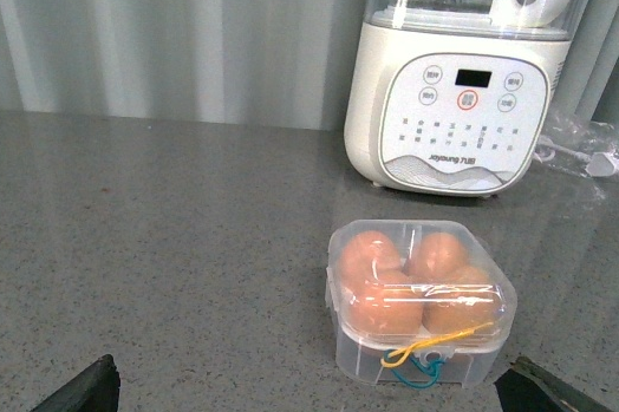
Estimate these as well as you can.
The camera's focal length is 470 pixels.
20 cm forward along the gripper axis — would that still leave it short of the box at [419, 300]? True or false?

false

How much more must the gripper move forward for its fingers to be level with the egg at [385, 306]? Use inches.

About 5.3 in.

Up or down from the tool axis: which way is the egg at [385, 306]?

To aim directly at the egg at [385, 306], the end effector must shift, in its own frame, down.

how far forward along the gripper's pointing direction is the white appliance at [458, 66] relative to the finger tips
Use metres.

0.394 m.

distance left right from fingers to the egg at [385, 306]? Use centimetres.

5.7 cm right to line up with the egg at [385, 306].

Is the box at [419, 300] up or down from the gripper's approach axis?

To aim directly at the box at [419, 300], the end effector must shift, in its own frame, down.

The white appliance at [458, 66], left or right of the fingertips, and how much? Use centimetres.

17.1 cm right.

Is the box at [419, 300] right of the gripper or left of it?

Right, that's it.

